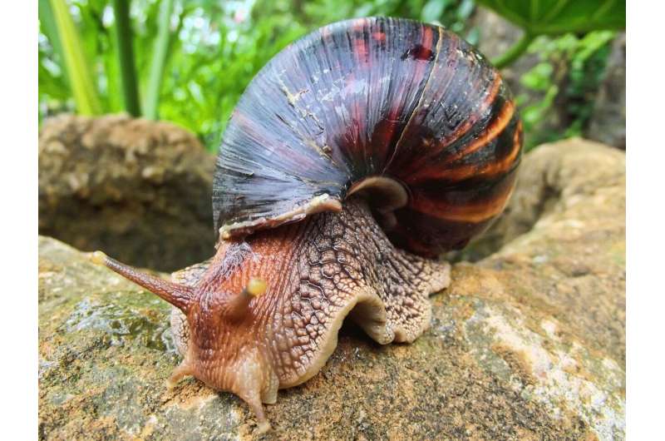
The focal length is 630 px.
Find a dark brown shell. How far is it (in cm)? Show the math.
Location: (372, 133)
Endpoints: (223, 143), (519, 123)
Apparent span = sqrt((519 - 223)^2 + (143 - 123)^2) = 297 px
True span: about 7.0 cm
Distance from the camera = focal length * true span / apparent span = 630 * 7.0 / 297 = 14.8 cm
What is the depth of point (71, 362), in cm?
13.5
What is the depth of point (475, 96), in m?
0.154
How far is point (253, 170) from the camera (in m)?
0.143
